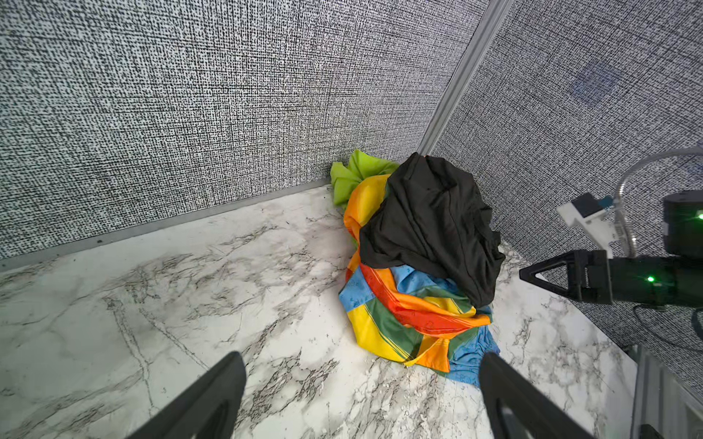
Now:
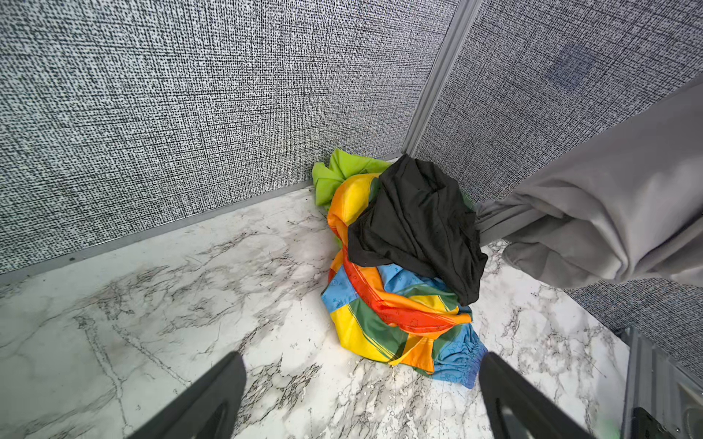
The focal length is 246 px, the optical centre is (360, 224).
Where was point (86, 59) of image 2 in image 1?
[132, 48]
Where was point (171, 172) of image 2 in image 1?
[198, 162]
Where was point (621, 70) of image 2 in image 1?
[644, 90]
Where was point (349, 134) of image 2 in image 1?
[367, 135]
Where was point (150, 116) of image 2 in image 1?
[185, 107]
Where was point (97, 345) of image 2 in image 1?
[124, 326]
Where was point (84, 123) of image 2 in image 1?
[123, 109]
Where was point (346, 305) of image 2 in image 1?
[363, 305]
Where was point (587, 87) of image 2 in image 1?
[608, 104]
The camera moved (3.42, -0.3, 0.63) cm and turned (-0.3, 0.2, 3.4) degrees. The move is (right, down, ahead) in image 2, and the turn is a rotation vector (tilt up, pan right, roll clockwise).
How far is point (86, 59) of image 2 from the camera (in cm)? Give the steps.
Same point in image 1: (132, 48)
Lens distortion: small, but non-square pixels can throw off triangulation
Estimated depth ~ 28.3 cm
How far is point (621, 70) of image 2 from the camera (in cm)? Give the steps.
Same point in image 1: (644, 90)
Lens distortion: small, but non-square pixels can throw off triangulation
Estimated depth ~ 46.4 cm
